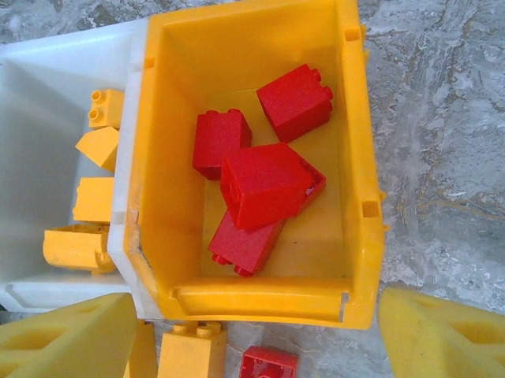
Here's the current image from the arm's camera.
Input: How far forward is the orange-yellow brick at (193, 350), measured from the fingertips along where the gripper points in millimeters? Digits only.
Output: 53
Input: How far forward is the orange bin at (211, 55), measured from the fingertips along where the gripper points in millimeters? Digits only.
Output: 149
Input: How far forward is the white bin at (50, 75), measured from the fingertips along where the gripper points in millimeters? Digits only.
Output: 171
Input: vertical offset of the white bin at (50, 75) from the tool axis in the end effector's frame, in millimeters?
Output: up 52
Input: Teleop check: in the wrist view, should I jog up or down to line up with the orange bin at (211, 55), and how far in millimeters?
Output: up 66
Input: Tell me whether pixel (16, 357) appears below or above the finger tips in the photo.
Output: below
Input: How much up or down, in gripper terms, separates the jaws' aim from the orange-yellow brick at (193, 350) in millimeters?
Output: down 90
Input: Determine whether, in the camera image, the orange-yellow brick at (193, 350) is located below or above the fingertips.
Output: below
